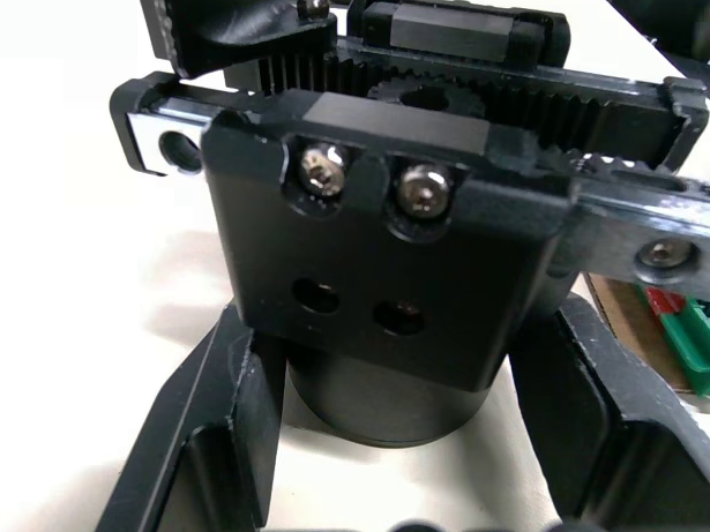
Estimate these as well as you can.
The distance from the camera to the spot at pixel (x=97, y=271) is 4.4 inches.
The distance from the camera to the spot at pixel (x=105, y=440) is 3.4 inches.
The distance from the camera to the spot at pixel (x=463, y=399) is 3.2 inches.
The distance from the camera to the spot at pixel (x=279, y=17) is 2.8 inches.
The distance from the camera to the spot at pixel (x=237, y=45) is 2.6 inches.
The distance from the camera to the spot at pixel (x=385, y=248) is 2.1 inches.
